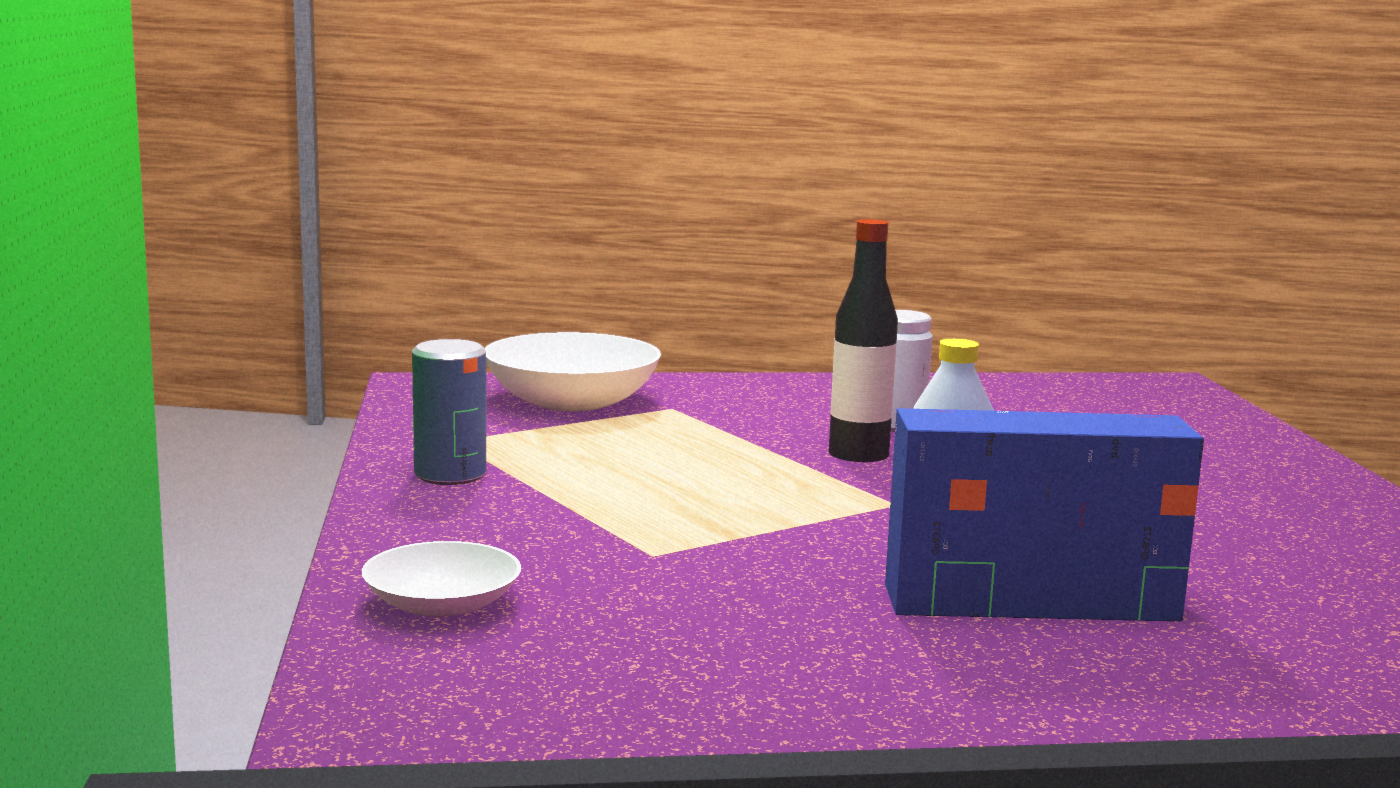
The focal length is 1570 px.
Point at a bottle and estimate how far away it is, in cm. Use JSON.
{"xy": [864, 354], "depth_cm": 149.8}
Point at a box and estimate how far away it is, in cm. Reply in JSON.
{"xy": [1041, 514], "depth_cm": 113.8}
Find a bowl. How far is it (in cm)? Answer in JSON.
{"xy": [441, 577], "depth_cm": 118.4}
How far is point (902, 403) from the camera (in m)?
1.619
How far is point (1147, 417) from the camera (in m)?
1.174
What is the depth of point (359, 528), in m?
1.300
